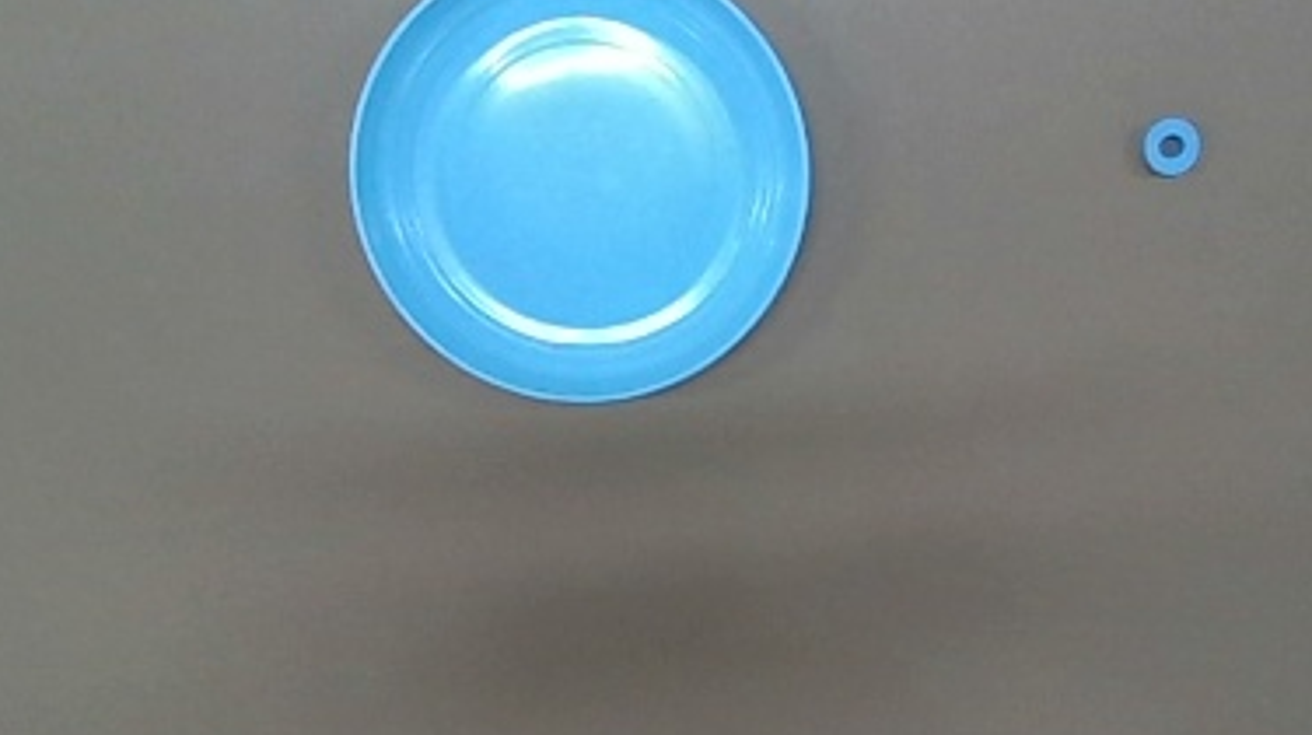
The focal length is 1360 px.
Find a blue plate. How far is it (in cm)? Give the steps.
Position in the image: (582, 162)
Edge pixels: (351, 171), (806, 171)
Size in the image = 806 − 351 = 455 px
Physical size ≈ 19.7 cm
Distance from the camera = focal length × physical size / size in the image = 1360 × 19.7 / 455 = 58.9 cm
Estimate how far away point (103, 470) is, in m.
0.631
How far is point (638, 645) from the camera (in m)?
0.646
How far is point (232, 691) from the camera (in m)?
0.650
